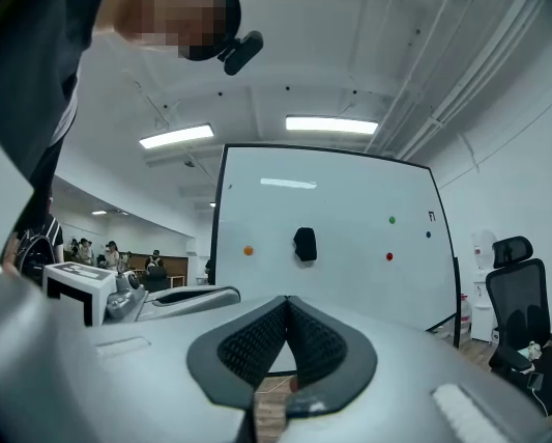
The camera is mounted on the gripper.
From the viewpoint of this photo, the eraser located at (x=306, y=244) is 1.7ft away.
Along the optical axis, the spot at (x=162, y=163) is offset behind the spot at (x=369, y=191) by 9.4ft.
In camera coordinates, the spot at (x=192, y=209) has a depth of 17.6ft.
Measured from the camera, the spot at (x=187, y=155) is 10.9ft away.
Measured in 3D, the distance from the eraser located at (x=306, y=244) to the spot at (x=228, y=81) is 8.9ft.
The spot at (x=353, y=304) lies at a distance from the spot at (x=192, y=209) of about 19.5ft.
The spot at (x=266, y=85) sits 6.4ft from the camera.
